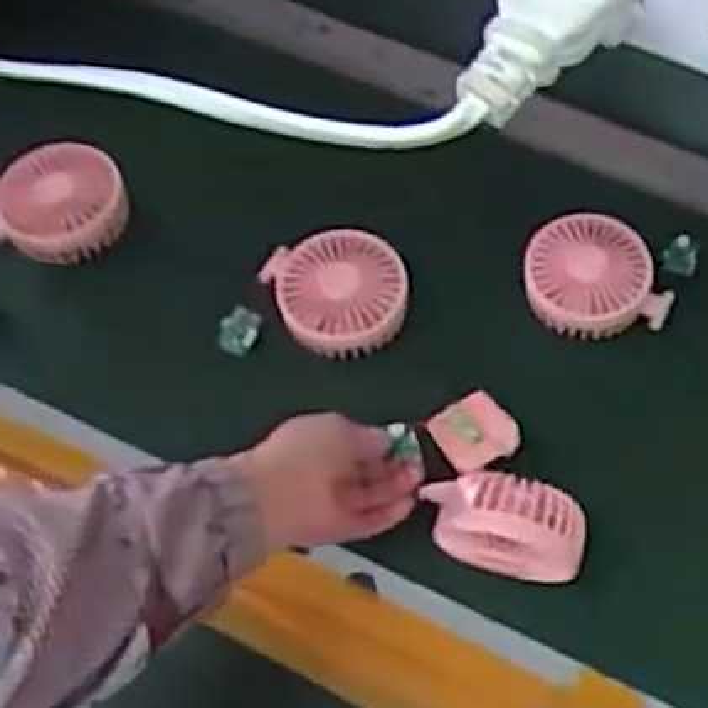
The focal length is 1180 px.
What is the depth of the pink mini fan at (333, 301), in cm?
81.7
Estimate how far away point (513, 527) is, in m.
0.69
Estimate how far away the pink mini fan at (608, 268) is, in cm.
83.8
